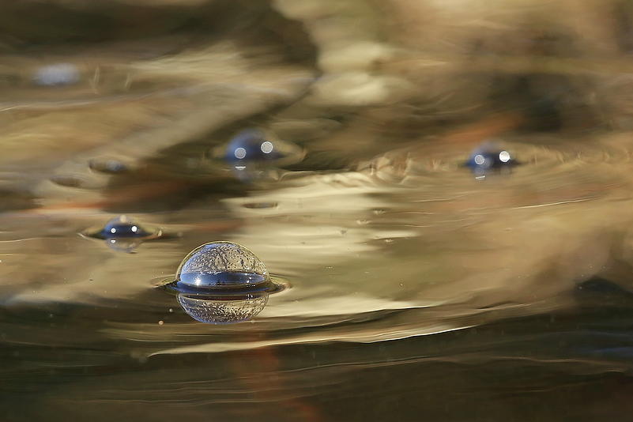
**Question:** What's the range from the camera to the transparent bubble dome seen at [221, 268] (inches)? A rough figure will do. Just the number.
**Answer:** 8

